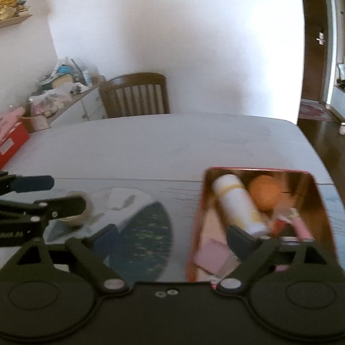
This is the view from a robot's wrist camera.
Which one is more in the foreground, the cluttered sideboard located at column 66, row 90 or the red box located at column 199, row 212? red box
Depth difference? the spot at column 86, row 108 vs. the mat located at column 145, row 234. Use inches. 28.8
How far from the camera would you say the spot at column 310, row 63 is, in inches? 76.2
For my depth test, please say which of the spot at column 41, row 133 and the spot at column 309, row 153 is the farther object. spot at column 41, row 133
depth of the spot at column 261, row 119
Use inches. 20.6
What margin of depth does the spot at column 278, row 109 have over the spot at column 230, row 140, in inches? 25.7
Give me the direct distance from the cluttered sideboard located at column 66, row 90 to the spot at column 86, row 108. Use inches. 6.6
